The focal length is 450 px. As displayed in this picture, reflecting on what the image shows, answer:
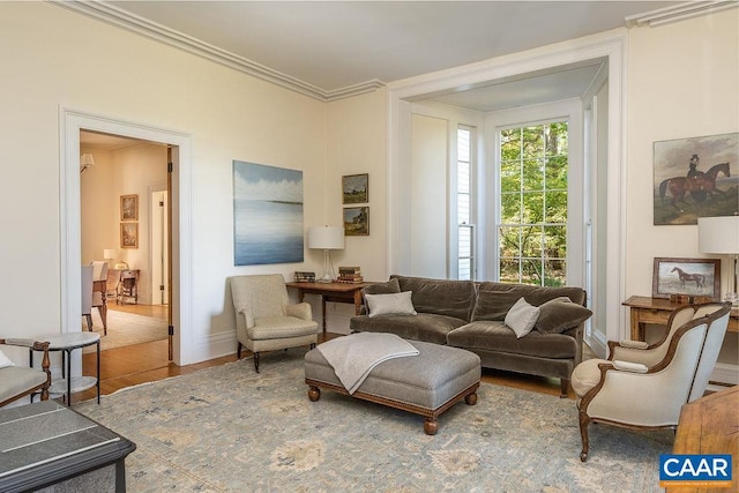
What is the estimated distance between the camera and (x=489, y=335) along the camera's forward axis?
4.02 metres

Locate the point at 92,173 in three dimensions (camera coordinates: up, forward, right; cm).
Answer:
(143, 880, -543)

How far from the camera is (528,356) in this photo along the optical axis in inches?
151

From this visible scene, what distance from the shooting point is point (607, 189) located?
4406 mm

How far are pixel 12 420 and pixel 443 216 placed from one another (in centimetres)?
552

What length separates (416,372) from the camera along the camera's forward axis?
3.00 meters

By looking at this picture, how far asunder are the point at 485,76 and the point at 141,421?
4710mm

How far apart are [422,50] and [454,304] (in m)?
2.73

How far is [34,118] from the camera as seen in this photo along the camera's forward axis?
11.5ft

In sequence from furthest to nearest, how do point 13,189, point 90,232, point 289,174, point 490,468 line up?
point 90,232 > point 289,174 > point 13,189 > point 490,468

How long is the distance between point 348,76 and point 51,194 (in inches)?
134

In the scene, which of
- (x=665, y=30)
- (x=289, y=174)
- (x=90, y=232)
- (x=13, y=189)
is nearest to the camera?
(x=13, y=189)

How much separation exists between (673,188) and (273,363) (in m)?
4.14

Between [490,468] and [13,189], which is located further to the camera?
[13,189]

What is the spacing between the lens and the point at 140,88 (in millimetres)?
4191

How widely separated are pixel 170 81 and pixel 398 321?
10.8ft

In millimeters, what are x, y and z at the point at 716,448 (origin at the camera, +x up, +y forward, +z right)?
(-520, 1153, 893)

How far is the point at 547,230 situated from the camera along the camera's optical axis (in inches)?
262

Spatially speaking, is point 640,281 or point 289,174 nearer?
point 640,281

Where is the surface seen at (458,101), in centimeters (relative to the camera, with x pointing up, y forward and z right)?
(210, 648, 129)

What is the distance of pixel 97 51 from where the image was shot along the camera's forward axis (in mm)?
3896

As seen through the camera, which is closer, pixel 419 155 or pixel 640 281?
pixel 640 281

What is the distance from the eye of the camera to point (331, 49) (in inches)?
184
